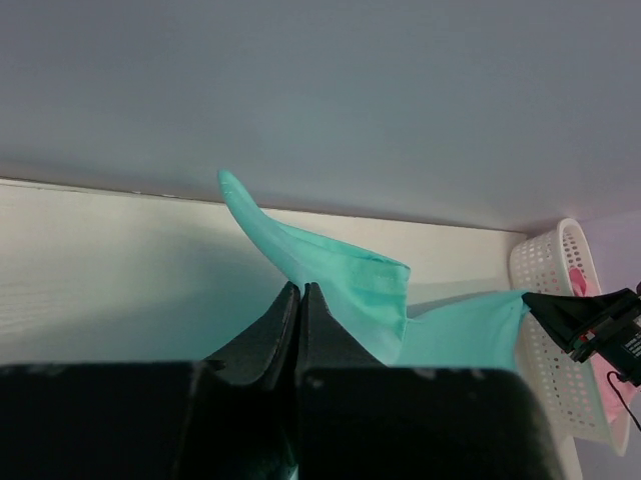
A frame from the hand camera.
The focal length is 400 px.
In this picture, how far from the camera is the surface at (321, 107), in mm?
Approximately 173 mm.
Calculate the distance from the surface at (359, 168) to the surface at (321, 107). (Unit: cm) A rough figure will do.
I'd say 8 cm.
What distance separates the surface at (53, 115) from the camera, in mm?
Around 146 mm.
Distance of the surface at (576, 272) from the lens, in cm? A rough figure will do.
Somewhere near 67 cm.
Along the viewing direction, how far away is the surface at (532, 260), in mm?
Looks like 600 mm.
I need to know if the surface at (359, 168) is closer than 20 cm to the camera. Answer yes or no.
No
